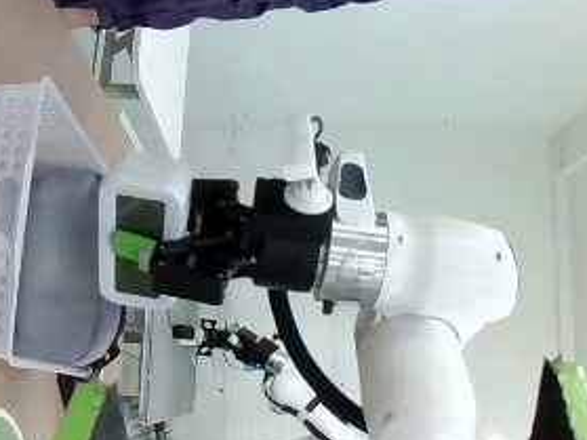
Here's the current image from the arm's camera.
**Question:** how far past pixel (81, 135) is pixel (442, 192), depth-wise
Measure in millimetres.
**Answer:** about 3402 mm

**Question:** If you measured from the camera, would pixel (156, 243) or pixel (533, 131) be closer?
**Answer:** pixel (156, 243)

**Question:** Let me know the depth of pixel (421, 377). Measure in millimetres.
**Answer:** about 590 mm

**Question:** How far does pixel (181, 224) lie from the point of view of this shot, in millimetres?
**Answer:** about 603 mm

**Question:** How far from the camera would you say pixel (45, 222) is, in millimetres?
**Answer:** about 670 mm

